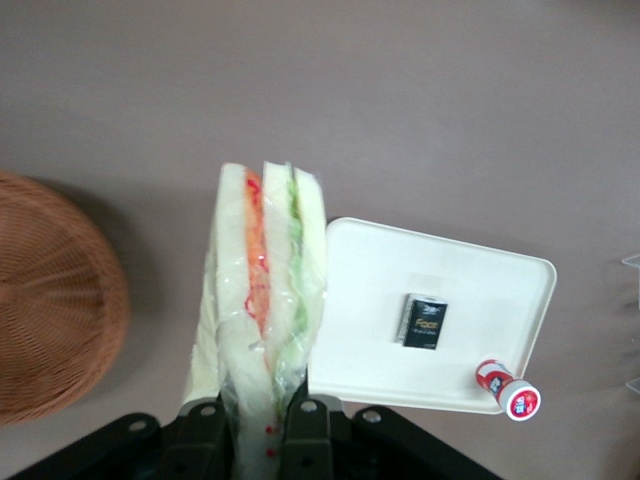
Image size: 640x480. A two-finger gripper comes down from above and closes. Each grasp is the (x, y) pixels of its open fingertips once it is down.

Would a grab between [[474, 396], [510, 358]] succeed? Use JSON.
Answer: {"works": false, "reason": "slips"}

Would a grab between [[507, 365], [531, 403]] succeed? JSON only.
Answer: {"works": true}

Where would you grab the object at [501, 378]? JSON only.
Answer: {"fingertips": [[492, 410], [526, 373]]}

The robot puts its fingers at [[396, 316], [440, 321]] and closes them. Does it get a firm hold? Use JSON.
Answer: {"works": true}

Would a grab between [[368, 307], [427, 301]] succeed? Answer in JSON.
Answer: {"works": false, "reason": "finger_hits_object"}

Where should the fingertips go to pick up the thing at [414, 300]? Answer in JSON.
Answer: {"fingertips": [[389, 320], [446, 318]]}

